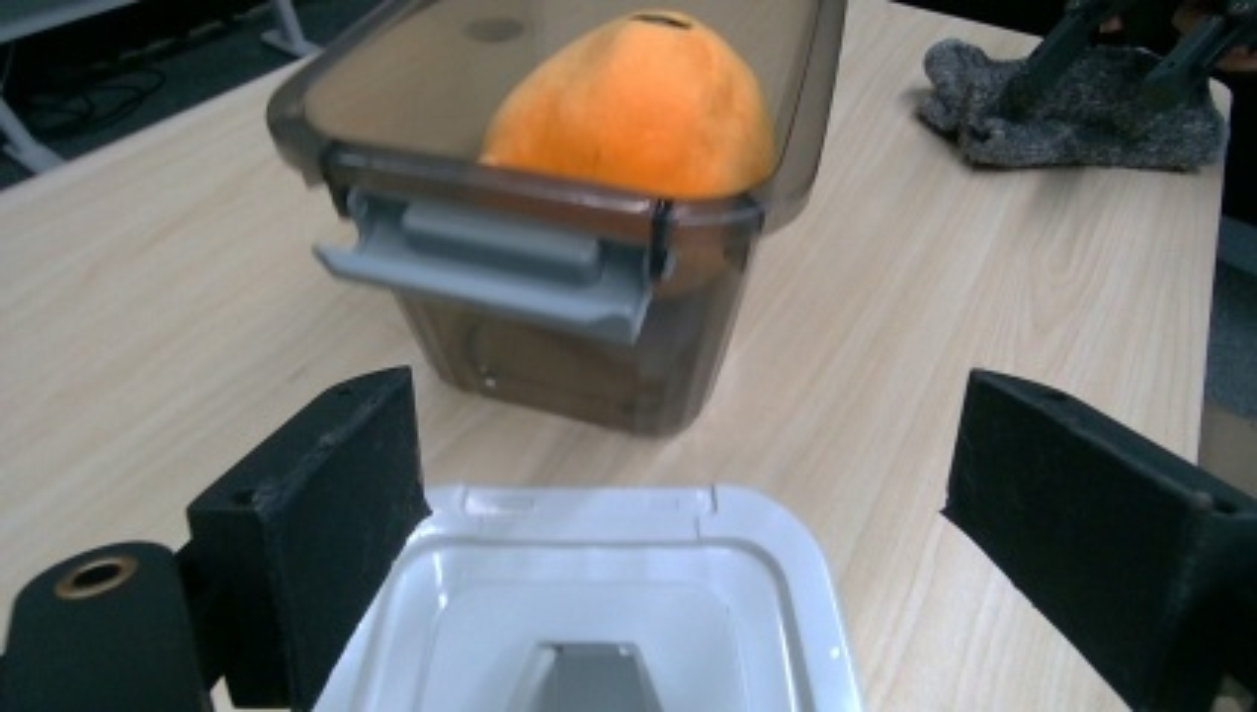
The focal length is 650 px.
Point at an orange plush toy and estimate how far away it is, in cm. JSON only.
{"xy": [635, 114], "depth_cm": 24.3}
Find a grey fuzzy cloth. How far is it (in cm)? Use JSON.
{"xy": [1089, 126], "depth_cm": 39.9}
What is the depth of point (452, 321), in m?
0.24
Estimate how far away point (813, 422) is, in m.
0.28
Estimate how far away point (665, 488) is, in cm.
24.4
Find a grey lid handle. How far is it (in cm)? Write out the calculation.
Location: (555, 277)
Opposite edges: (359, 231), (648, 299)
Size in pixels = √((648 - 359)² + (299 - 231)²) = 297 px
Real size ≈ 8.7 cm
Depth = focal length × real size / size in pixels = 650 × 8.7 / 297 = 19.0 cm
